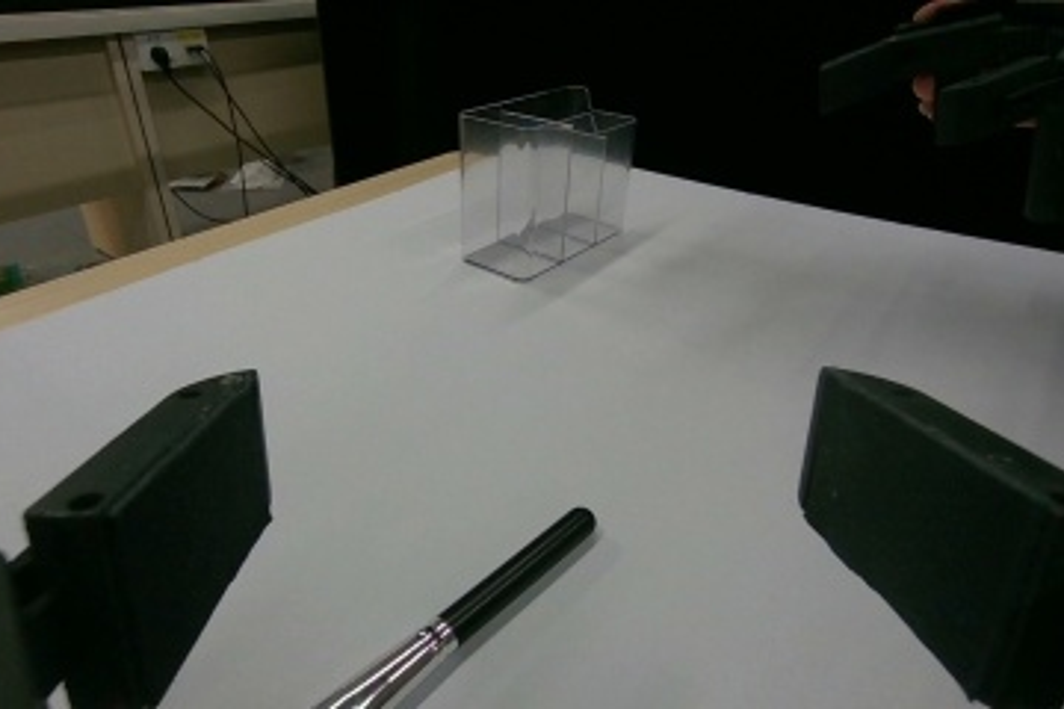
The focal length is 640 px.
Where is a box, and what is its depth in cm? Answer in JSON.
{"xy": [542, 146], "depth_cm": 38.8}
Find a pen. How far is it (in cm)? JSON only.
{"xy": [394, 663], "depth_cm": 20.2}
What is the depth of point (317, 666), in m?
0.204
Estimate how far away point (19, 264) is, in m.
1.799
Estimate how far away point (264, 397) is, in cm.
32.5
